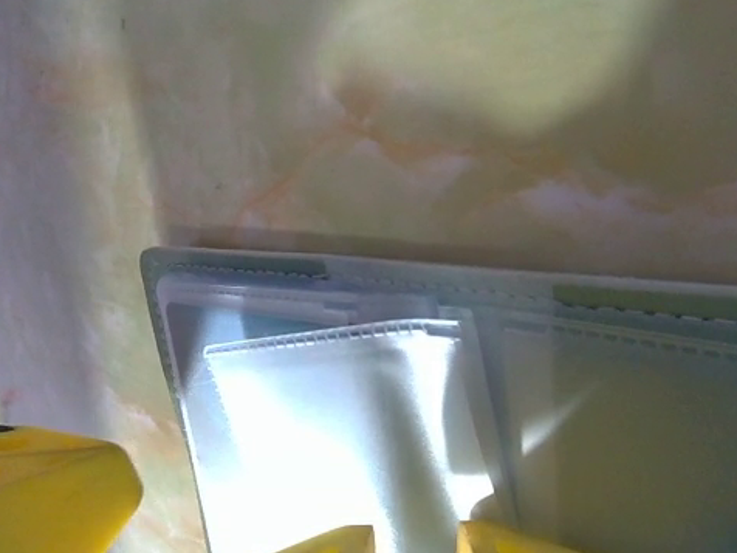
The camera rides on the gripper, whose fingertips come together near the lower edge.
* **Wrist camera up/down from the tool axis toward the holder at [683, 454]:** up
